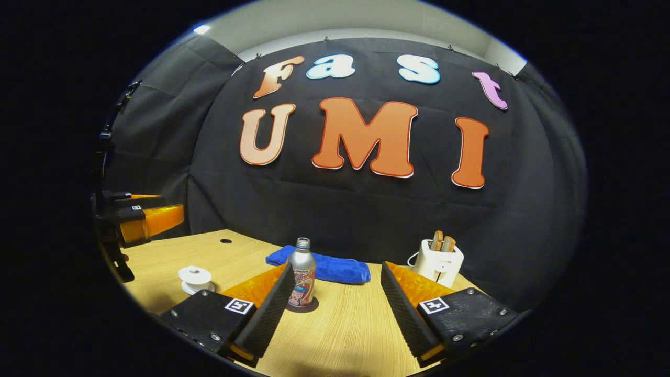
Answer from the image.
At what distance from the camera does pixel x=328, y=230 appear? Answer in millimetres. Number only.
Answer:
612
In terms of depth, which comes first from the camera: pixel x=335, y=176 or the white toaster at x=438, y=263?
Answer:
white toaster at x=438, y=263
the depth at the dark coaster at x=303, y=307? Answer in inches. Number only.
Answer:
12.5
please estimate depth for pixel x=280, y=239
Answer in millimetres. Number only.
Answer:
663
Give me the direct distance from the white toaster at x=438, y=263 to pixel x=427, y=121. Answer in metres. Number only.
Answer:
0.535
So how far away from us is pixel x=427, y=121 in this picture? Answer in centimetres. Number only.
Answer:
49.5
